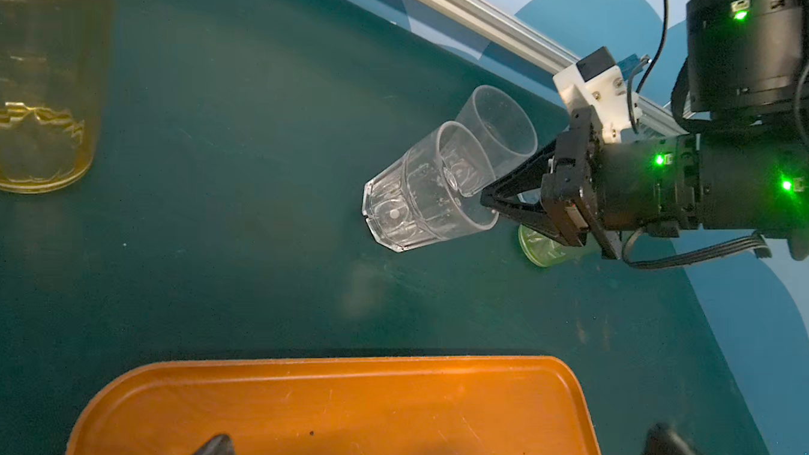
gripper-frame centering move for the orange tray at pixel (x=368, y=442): left: 4.4cm, down: 15.7cm
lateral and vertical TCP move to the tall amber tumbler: left: 19.5cm, up: 3.9cm
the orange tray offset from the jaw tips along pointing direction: 11.6cm
